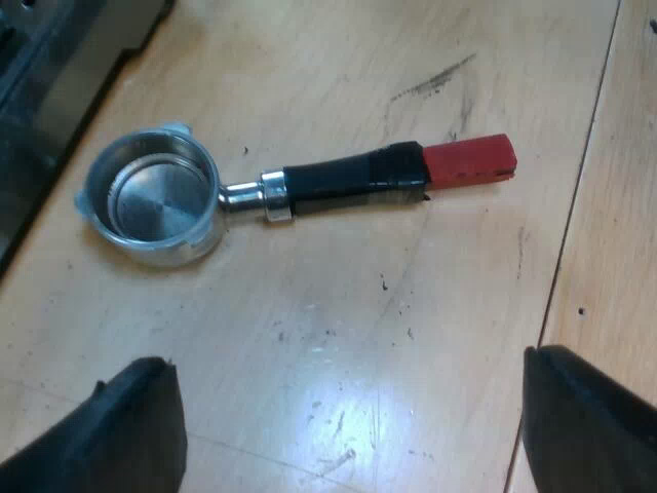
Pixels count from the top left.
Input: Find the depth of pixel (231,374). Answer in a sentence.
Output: From where the picture was taken, pixel (231,374) is about 28.7 centimeters away.
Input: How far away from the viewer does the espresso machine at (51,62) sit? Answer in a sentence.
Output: Measured from the camera, the espresso machine at (51,62) is 28.1 centimeters away.
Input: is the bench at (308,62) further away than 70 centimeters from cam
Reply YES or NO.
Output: NO
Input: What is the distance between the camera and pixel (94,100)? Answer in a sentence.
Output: From where the picture was taken, pixel (94,100) is about 32.1 centimeters away.
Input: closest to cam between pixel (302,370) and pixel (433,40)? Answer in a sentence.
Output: Of pixel (302,370) and pixel (433,40), nearest the camera position is pixel (302,370).
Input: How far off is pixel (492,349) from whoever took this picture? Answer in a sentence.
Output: The z-distance from the camera to pixel (492,349) is 30.3 centimeters.
